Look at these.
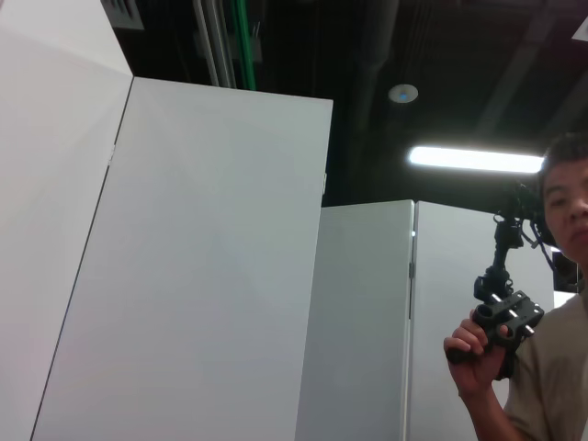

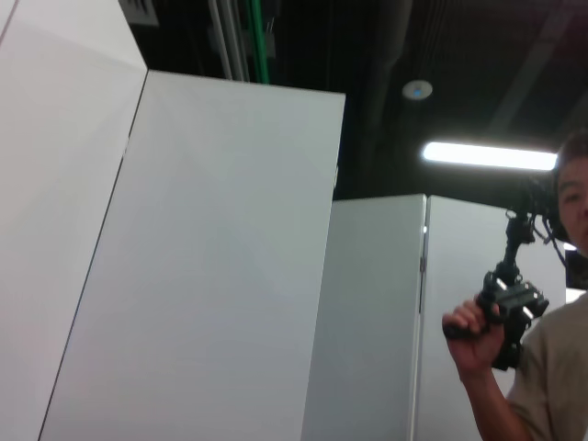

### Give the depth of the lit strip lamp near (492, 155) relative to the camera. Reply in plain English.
From the lens, the lit strip lamp near (492, 155) is about 3.61 m away.

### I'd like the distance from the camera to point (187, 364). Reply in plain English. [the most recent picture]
The depth of point (187, 364) is 0.89 m.

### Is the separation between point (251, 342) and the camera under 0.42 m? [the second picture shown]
no

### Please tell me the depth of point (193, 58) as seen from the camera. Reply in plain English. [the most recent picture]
The z-distance from the camera to point (193, 58) is 3.35 m.

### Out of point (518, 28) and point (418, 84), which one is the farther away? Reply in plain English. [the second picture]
Comparing how far point (518, 28) and point (418, 84) are from the camera, the farther is point (418, 84).

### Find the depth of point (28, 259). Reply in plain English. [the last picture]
The range from the camera to point (28, 259) is 0.76 m.

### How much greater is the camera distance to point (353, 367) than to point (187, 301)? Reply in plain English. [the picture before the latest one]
Seen from the camera, point (353, 367) lies further off than point (187, 301) by about 0.50 m.

